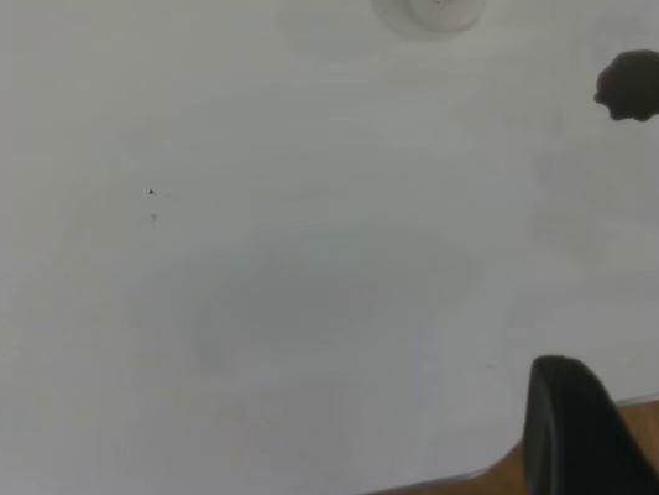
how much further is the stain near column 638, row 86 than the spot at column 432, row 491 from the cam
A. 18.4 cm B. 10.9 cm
B. 10.9 cm
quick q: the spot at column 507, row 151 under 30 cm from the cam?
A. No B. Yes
A. No
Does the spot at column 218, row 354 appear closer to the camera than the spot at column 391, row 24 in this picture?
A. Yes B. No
A. Yes
